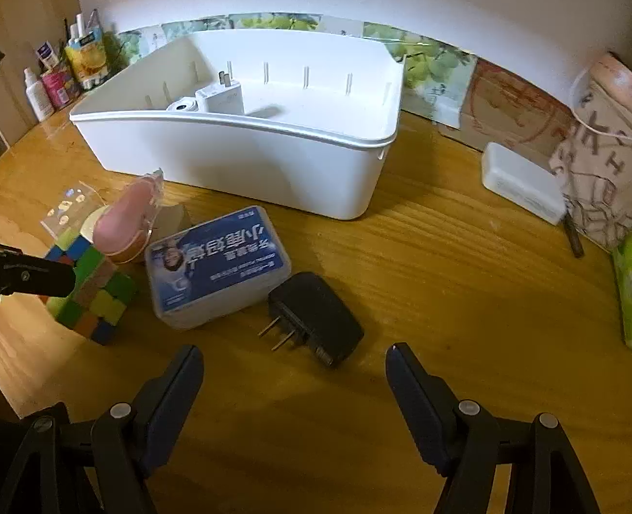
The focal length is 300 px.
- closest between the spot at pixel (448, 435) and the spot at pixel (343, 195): spot at pixel (448, 435)
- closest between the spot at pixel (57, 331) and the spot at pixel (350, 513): spot at pixel (350, 513)
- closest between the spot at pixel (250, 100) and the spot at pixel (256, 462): spot at pixel (256, 462)
